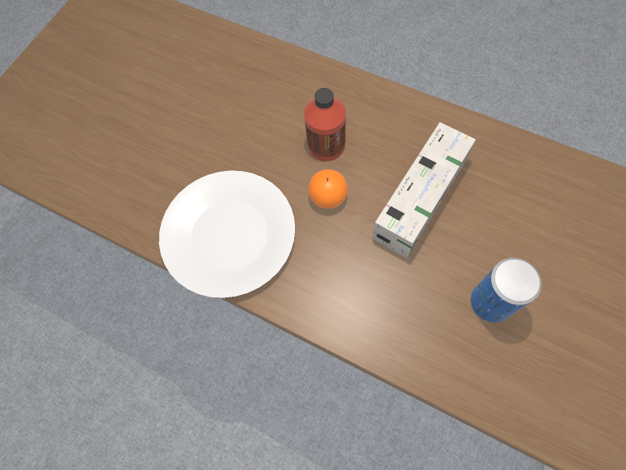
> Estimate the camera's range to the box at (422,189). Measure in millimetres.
roughly 774 millimetres
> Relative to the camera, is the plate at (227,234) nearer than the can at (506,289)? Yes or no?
no
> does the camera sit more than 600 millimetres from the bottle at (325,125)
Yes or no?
yes
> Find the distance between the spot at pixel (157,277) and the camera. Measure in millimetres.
roughly 1624 millimetres
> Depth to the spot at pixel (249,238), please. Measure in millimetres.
roughly 830 millimetres
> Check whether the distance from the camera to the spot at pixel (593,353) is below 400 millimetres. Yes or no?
no
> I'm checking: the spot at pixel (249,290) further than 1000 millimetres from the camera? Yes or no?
no
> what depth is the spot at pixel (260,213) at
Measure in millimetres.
roughly 846 millimetres
